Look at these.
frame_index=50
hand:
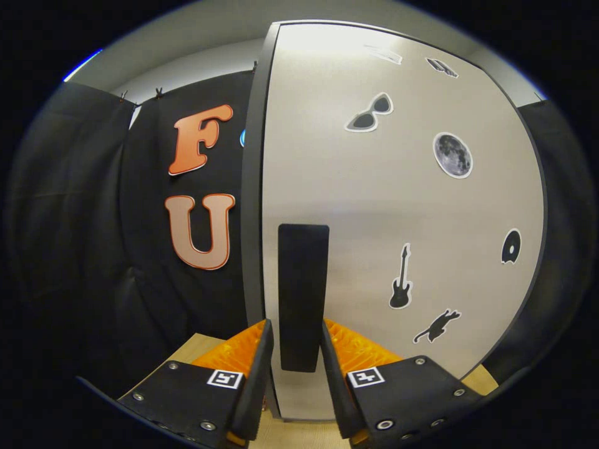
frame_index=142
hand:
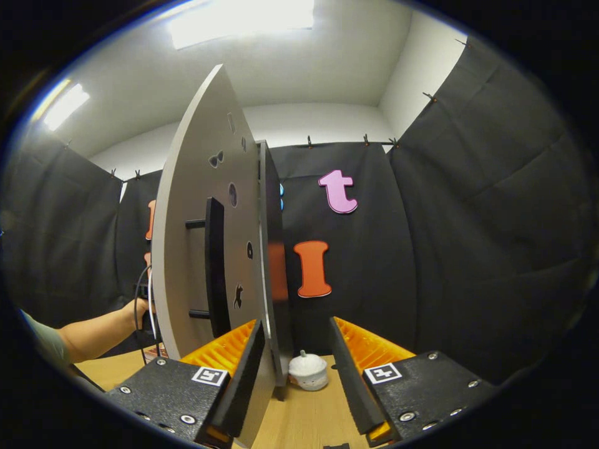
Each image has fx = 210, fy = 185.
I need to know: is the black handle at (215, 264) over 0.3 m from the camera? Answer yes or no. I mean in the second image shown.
no
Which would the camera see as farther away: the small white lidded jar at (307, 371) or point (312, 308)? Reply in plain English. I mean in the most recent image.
Point (312, 308) is more distant.
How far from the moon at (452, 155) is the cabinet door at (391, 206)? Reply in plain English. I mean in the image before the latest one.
0.080 m or so.
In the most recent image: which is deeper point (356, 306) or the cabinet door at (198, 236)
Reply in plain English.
I think point (356, 306).
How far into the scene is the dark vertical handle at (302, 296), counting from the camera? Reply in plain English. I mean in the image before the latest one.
About 0.110 m.
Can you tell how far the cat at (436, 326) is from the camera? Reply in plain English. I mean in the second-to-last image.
0.140 m, roughly.
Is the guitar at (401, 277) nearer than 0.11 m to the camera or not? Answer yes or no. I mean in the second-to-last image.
no
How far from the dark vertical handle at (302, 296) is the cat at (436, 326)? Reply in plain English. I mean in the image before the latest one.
Roughly 0.156 m.
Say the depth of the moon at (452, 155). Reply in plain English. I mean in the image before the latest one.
Its depth is about 0.120 m.
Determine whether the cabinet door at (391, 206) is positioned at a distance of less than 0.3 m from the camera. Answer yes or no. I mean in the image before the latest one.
yes
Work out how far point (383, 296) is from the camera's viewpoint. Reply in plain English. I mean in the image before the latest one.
Looks like 0.143 m.
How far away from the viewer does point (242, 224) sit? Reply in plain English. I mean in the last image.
The camera is 0.273 m from point (242, 224).
